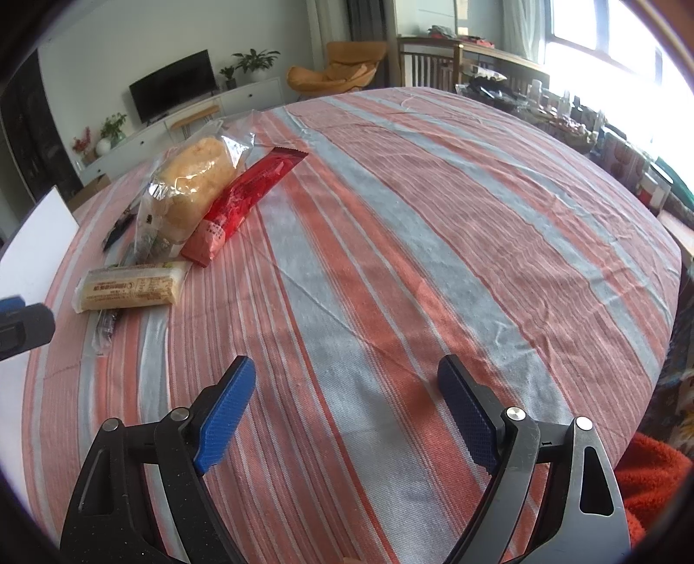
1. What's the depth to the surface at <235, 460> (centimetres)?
Close to 9.6 centimetres.
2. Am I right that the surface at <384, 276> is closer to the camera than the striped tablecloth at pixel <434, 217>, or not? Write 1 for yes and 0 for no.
1
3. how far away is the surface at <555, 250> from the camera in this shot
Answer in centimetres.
Roughly 15.3 centimetres from the viewpoint.
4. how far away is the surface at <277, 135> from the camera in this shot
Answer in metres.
0.339 metres, roughly.
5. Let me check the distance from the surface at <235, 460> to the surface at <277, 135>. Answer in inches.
approx 15.4 inches
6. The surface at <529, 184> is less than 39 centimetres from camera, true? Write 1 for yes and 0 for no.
1
